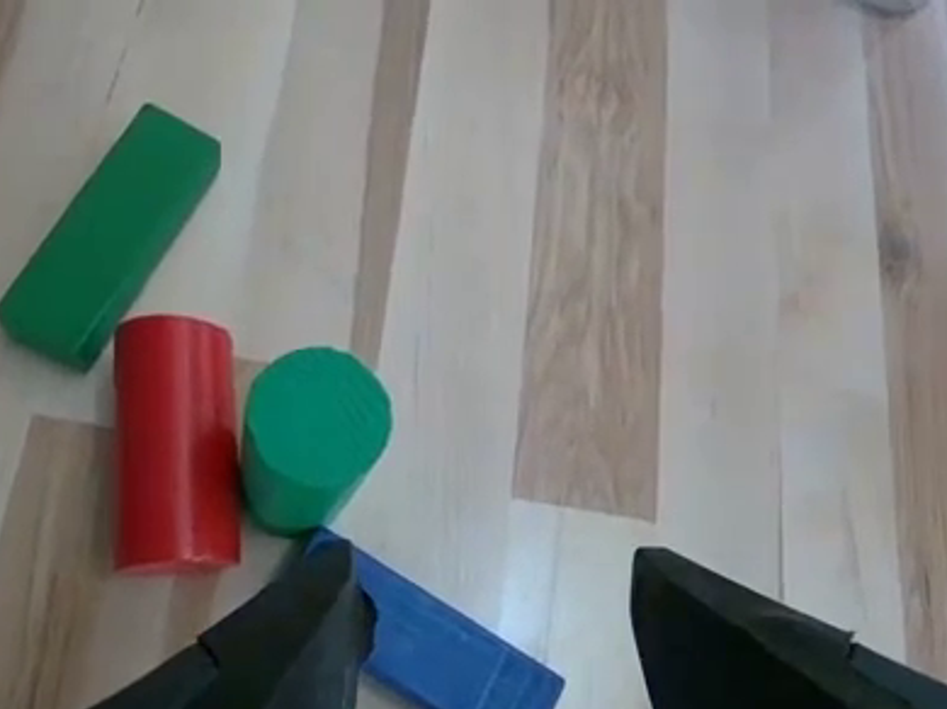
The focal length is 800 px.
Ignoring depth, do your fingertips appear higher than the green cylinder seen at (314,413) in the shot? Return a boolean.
false
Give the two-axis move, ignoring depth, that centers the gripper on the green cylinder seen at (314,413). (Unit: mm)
34 millimeters to the left and 5 millimeters up
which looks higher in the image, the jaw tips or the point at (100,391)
the point at (100,391)
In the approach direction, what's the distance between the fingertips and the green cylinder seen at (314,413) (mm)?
roughly 55 millimeters
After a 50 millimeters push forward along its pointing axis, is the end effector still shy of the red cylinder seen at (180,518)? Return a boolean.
true
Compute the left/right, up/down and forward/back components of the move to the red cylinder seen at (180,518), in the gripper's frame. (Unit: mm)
67 millimeters to the left, 24 millimeters down and 65 millimeters forward
